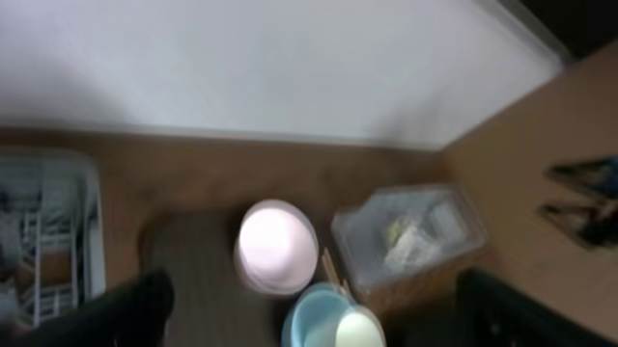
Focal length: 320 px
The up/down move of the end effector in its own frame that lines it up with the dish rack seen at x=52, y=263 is 14.2 centimetres down.
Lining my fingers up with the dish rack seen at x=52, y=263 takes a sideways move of 25.5 centimetres left.
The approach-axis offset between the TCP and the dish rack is 16.4 centimetres.
